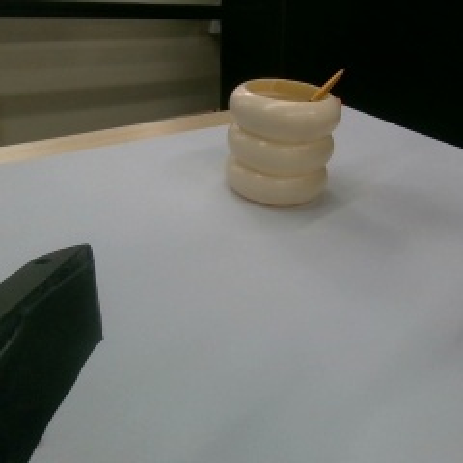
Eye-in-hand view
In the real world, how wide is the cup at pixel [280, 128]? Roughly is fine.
10 centimetres
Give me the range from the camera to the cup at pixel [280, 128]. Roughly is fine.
35 centimetres
